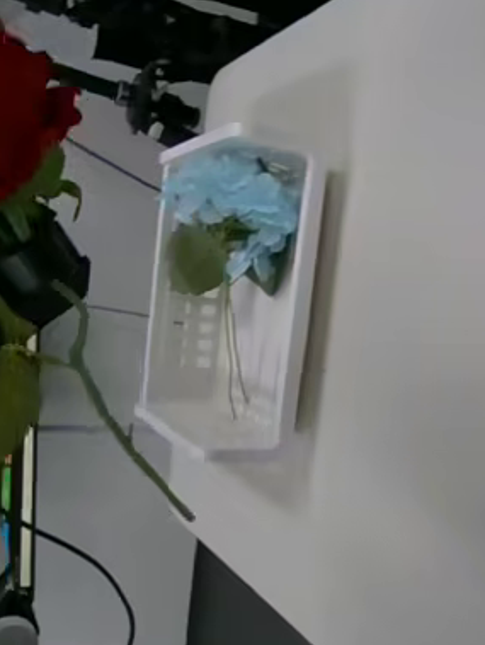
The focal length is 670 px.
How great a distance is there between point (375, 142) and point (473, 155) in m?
0.149

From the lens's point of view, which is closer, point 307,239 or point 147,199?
point 307,239

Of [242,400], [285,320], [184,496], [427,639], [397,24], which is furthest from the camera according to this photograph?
[184,496]

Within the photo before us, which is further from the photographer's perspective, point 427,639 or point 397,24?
point 397,24

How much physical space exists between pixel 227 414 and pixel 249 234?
25.2 cm

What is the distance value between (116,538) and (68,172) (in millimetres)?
1363

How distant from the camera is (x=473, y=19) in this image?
58.2 cm

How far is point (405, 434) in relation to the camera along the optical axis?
60.5cm

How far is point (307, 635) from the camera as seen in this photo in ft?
2.352

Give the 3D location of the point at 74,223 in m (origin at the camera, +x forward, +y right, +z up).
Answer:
(2.348, -0.576, 0.335)

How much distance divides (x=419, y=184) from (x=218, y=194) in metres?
0.224

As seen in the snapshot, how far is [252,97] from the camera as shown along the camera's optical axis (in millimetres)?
968

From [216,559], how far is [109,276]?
117.2 centimetres

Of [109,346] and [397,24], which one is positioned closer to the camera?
[397,24]

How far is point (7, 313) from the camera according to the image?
1.080 ft

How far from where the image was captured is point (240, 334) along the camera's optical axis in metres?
0.916

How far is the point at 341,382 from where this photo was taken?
0.707 m

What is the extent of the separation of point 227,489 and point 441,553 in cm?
43.0

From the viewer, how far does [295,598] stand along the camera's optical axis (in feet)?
2.446

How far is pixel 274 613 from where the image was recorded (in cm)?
217.6

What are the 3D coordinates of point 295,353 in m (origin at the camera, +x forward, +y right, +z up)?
(0.739, 0.058, -0.034)

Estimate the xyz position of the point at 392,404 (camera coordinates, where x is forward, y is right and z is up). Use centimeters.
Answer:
(62.7, 14.2, -7.8)

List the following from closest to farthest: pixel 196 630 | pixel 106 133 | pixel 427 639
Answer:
1. pixel 427 639
2. pixel 106 133
3. pixel 196 630
